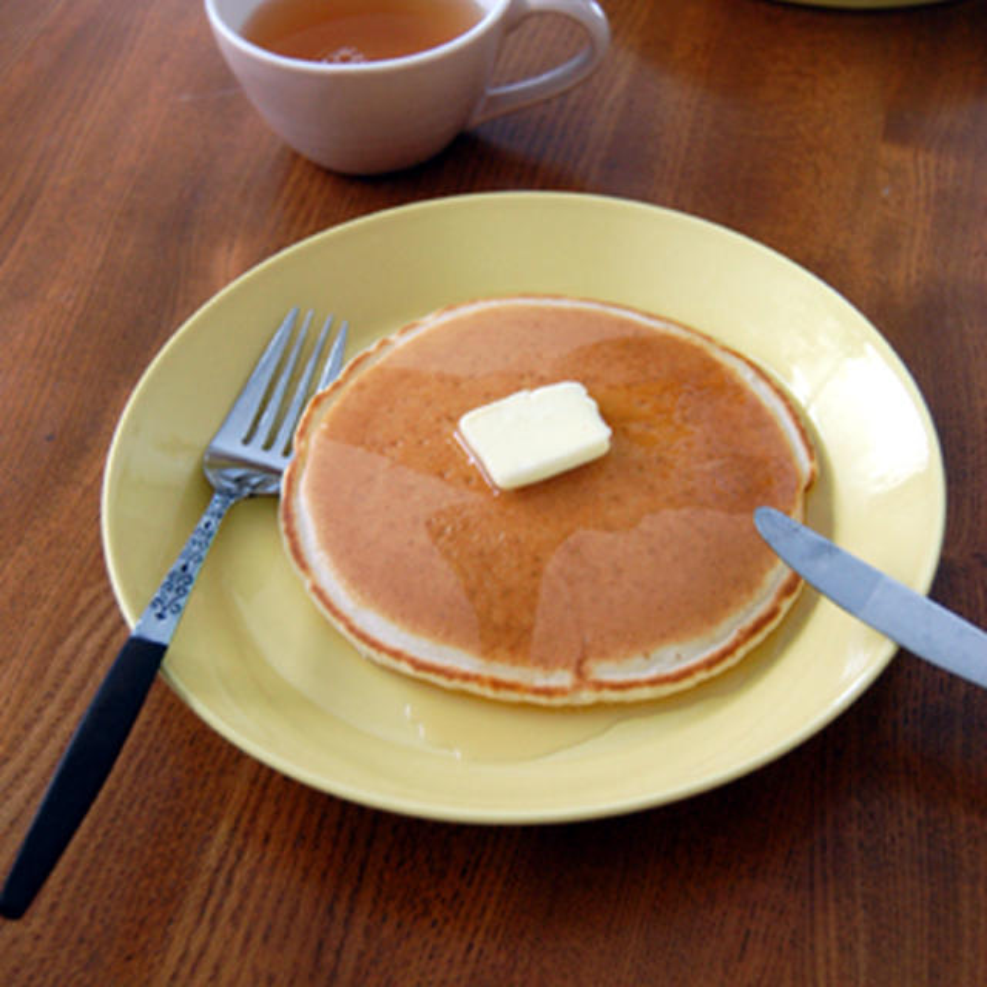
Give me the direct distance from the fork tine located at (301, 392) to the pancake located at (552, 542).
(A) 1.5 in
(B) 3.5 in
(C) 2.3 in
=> (B) 3.5 in
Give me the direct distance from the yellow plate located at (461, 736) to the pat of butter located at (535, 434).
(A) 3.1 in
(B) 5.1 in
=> (A) 3.1 in
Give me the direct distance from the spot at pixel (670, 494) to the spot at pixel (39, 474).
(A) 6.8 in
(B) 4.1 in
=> (A) 6.8 in
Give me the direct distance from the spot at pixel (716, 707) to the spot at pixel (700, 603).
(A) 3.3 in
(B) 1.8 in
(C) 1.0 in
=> (C) 1.0 in
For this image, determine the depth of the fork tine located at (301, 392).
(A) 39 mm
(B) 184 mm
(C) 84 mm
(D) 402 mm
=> (D) 402 mm
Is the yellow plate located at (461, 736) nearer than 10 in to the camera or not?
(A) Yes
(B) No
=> (B) No
